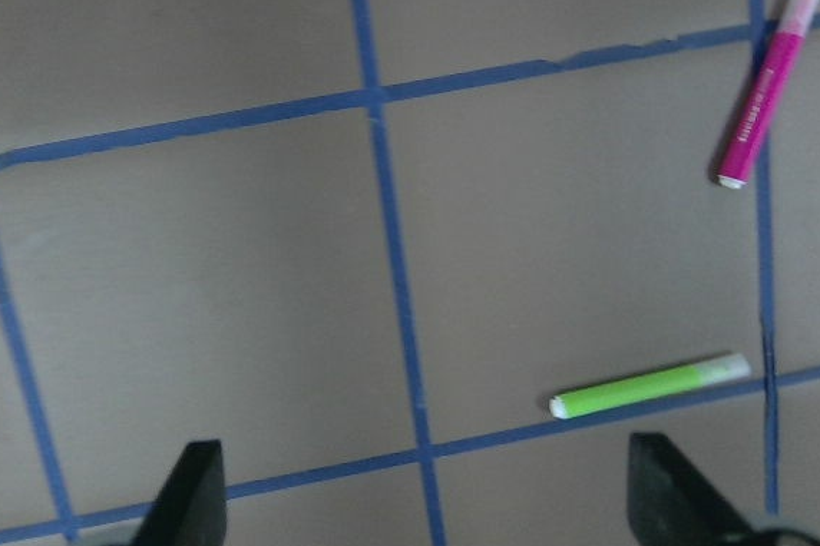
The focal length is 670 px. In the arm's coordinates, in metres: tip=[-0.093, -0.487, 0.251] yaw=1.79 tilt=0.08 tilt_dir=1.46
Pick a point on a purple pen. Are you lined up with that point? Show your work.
Purple pen: at (786, 46)
Spot straight below the gripper: (362, 249)
Error right in the image: about 0.259 m
Error up in the image: about 0.119 m
Image right, in the arm's axes = (cos(yaw), sin(yaw)) = (cos(1.79), sin(1.79)) = (-0.217, 0.976)
Image up, in the arm's axes = (-sin(yaw), cos(yaw)) = (-0.976, -0.217)
Move = error right * image right + error up * image up = 0.259 * (-0.217, 0.976) + 0.119 * (-0.976, -0.217) = (-0.172, 0.227) m
New position = tip + move = (-0.093, -0.487) + (-0.172, 0.227) = (-0.265, -0.260) m
Distance to move = sqrt((-0.172)^2 + 0.227^2) = 0.285 m
Lined up (within 0.02 m)? 0.285 >= 0.02, so no
